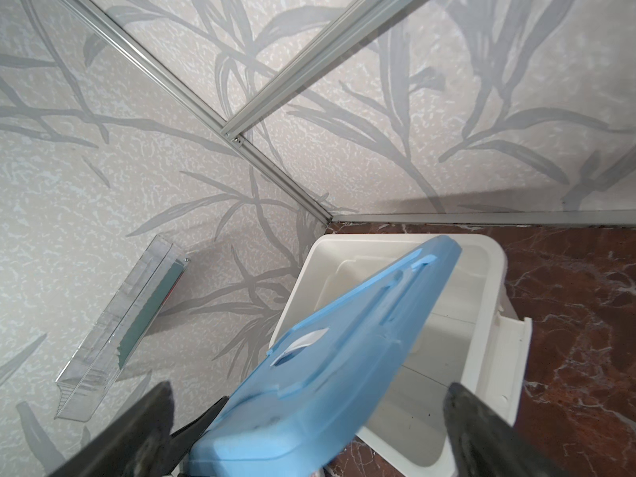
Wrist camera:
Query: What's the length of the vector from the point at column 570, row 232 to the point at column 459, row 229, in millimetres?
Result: around 158 millimeters
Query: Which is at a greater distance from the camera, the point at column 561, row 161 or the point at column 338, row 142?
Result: the point at column 338, row 142
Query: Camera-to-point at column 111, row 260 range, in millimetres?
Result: around 589 millimeters
